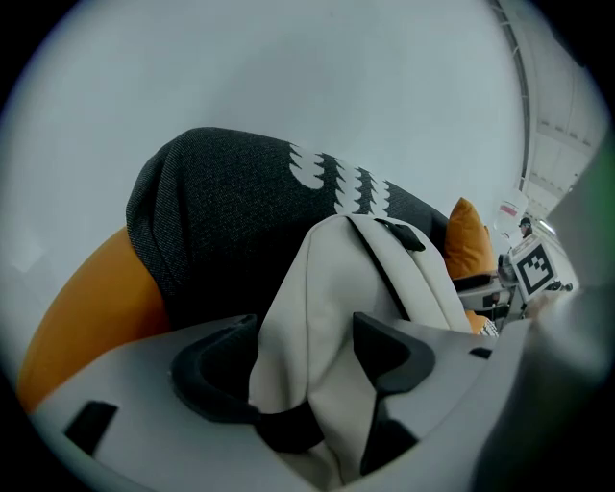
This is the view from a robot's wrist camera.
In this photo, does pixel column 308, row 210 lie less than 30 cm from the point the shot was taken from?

yes

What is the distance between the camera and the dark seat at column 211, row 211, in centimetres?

Estimated at 13.0 cm.

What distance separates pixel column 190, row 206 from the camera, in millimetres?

I'd say 121 mm.

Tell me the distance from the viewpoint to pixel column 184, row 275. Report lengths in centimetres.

I'd say 11.8 cm.

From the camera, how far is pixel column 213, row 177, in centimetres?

Estimated at 12.7 cm.

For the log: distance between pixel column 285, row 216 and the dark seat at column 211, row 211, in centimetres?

About 7.9 cm apart.

